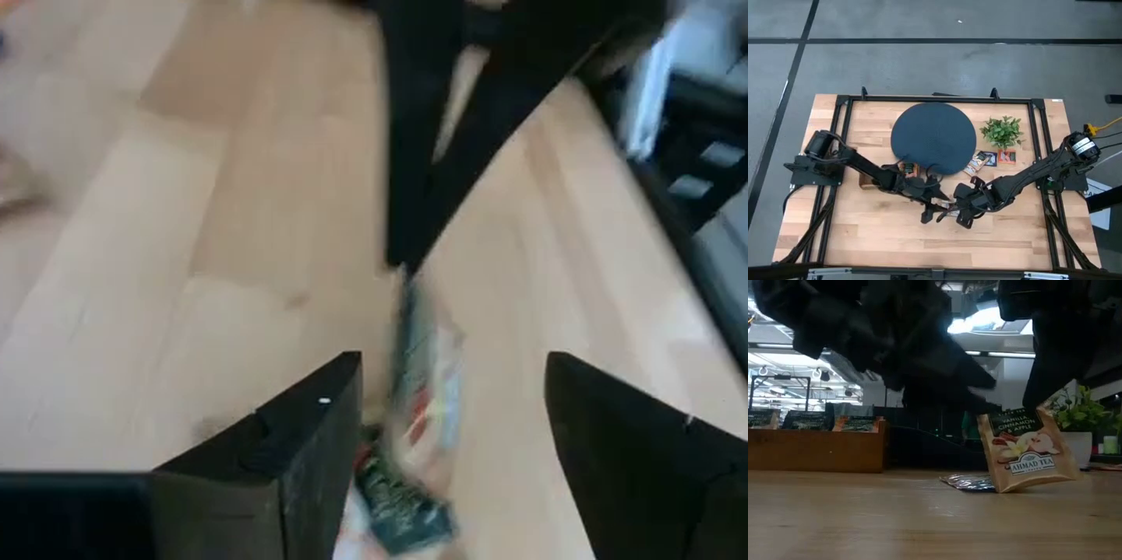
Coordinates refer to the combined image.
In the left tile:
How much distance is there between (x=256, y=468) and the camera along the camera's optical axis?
0.191 ft

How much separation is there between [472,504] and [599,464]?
0.106m

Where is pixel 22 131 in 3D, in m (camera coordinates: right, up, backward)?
(-0.152, 0.065, -0.228)

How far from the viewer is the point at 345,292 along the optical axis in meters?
0.221

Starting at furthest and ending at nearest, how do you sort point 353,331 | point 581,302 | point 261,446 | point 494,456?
1. point 581,302
2. point 353,331
3. point 494,456
4. point 261,446

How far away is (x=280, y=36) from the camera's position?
1.167ft

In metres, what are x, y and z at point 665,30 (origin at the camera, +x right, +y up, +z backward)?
(0.058, 0.050, -0.096)

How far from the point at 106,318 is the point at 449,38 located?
150 millimetres

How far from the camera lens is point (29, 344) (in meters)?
0.171

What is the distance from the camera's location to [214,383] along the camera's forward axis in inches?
7.06

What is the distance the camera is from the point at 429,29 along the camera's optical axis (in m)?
0.109

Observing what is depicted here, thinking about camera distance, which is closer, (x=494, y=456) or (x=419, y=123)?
(x=419, y=123)

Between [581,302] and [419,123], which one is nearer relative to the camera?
[419,123]

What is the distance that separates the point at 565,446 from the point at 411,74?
0.086 meters

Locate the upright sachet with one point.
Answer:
(418,388)

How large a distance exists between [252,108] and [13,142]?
0.114 m

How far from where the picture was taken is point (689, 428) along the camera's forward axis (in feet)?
0.223

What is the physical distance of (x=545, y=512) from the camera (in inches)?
7.06
